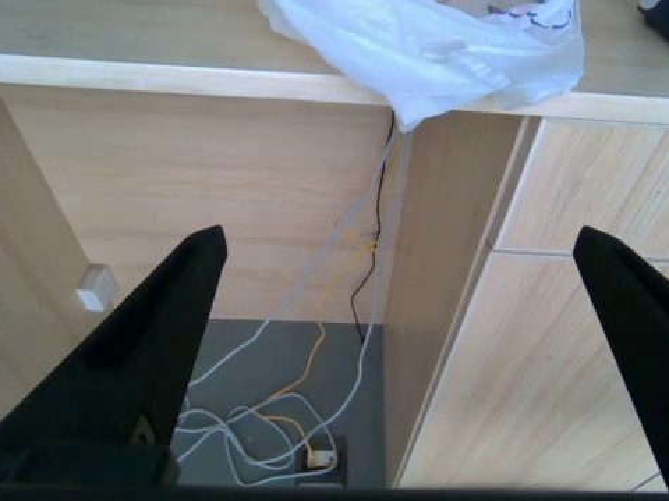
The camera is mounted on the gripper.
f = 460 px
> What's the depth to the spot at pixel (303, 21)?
Its depth is about 25.0 centimetres.
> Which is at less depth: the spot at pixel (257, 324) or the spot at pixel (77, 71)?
Looks like the spot at pixel (77, 71).
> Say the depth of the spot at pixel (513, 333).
The depth is 46.8 centimetres.
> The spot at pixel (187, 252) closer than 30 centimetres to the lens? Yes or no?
yes
